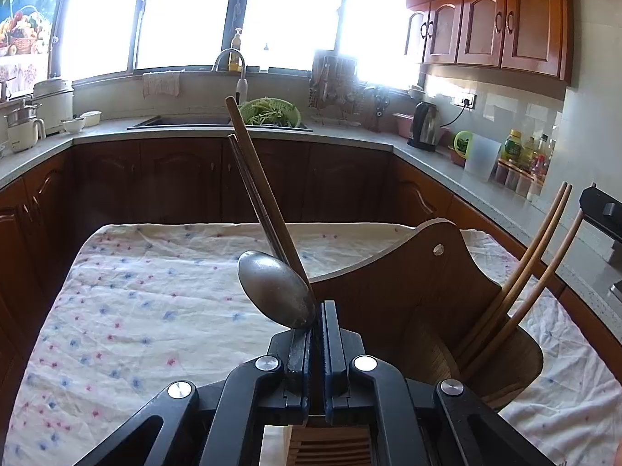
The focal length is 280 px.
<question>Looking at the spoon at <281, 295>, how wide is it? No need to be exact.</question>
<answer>2 centimeters</answer>
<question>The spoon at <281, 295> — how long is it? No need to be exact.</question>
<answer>4 centimeters</answer>
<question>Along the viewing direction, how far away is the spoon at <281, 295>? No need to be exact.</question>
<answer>10 centimeters</answer>
